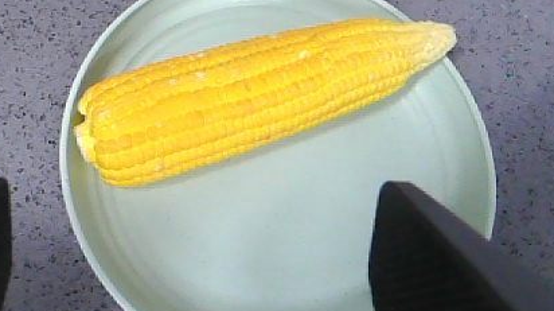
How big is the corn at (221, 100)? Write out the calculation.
True span ≈ 17.8 cm
Edges: (80, 146), (450, 27)
Span in the image = √((450 − 80)² + (146 − 27)²) = 389 px
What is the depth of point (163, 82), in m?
0.278
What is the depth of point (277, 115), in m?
0.283
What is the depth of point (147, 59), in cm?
32.3
